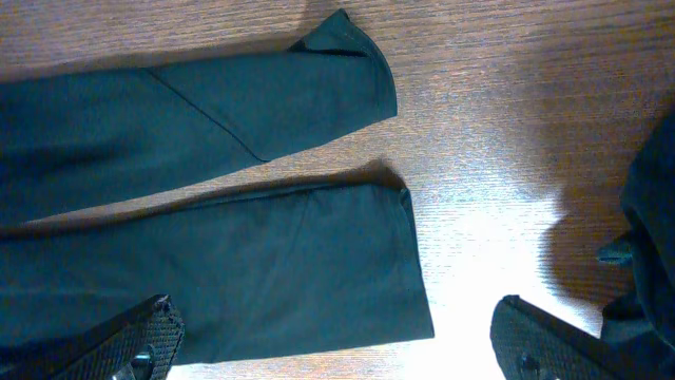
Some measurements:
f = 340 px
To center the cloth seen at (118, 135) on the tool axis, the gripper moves 15.0 centimeters left and 0.7 centimeters up.
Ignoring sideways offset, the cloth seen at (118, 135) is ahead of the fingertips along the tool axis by 15.5 centimeters.
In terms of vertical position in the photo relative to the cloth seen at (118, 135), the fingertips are further down.
